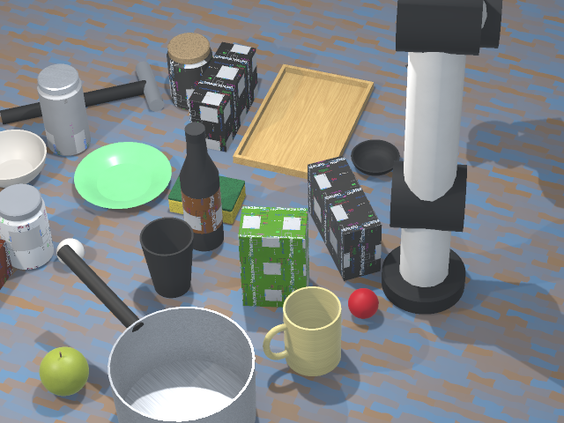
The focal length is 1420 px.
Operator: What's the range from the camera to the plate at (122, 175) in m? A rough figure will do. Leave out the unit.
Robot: 2.4
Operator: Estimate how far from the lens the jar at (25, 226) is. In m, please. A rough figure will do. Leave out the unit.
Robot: 2.1
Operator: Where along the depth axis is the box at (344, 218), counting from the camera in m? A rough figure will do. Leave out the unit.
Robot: 2.1
